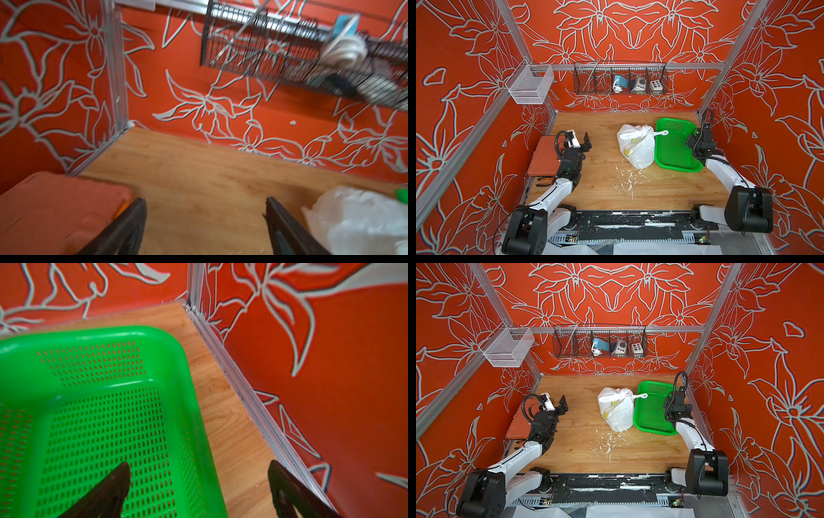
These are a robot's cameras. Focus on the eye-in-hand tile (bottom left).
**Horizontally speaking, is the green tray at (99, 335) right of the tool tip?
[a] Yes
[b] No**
[b] No

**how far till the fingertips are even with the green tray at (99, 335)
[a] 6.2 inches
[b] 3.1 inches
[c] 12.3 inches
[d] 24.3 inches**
[a] 6.2 inches

